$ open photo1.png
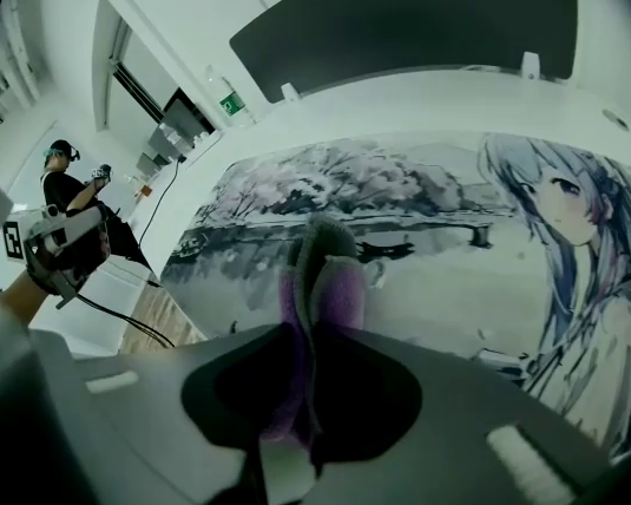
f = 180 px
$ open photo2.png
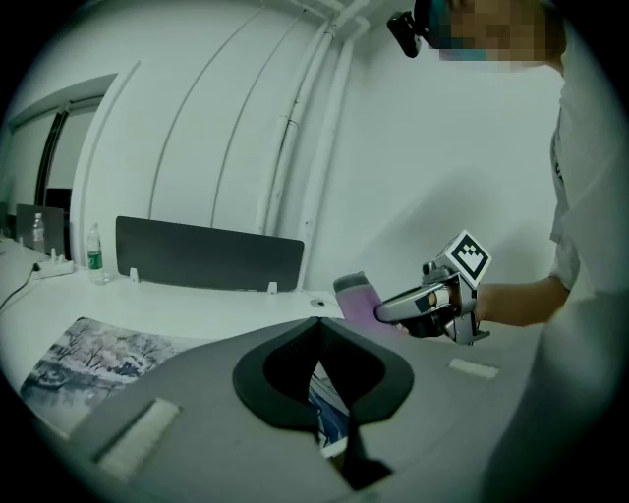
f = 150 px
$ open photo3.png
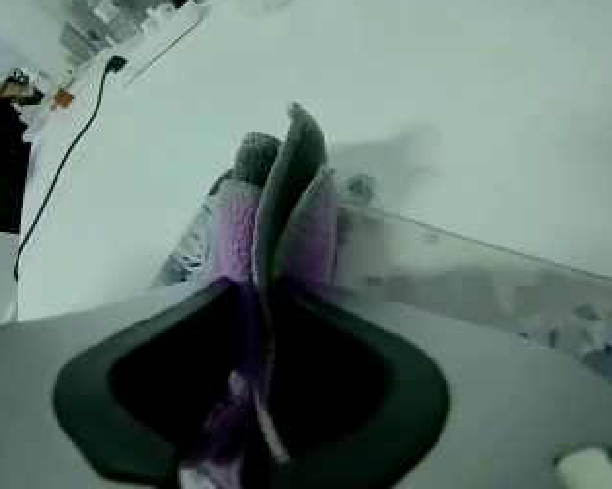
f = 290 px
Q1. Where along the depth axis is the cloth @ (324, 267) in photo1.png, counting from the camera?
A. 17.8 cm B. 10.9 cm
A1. B.

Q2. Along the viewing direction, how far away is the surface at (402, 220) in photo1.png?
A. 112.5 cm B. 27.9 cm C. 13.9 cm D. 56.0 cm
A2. C.

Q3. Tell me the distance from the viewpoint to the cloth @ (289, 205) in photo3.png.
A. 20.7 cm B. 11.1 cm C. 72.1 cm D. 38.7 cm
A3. B.

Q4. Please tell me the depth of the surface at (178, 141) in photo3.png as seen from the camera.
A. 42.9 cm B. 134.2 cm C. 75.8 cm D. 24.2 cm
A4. D.

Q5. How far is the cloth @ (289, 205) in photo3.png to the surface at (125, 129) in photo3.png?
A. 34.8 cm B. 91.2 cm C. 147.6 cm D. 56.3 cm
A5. A.

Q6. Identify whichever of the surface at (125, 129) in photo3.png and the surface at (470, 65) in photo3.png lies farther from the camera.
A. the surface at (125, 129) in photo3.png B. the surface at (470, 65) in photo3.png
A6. A.

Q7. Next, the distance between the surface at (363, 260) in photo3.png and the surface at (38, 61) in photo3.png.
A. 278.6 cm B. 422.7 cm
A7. A.

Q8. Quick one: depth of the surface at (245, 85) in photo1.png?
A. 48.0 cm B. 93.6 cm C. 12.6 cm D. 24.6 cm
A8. A.

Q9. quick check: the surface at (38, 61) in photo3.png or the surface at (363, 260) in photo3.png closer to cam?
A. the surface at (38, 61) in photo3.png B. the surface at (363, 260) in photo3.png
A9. B.

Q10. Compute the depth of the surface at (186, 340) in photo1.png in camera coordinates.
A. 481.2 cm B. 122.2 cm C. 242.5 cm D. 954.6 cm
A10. B.

